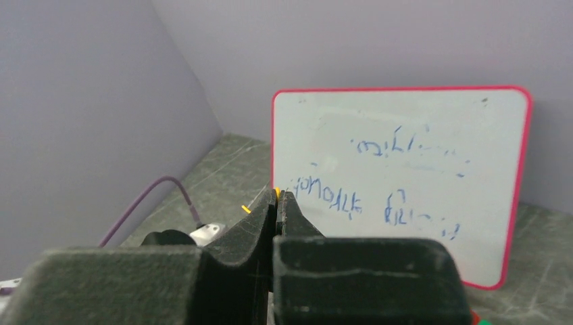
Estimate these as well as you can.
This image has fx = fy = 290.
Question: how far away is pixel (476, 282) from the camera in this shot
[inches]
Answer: Approx. 17.4 inches.

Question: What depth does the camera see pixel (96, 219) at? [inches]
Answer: Approx. 29.1 inches.

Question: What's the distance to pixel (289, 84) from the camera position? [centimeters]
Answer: Approx. 68.1 centimeters.

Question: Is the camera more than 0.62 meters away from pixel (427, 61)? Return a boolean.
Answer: False

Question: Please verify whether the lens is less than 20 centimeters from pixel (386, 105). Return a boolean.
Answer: False

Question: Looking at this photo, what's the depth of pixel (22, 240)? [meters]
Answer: Approx. 0.626 meters.

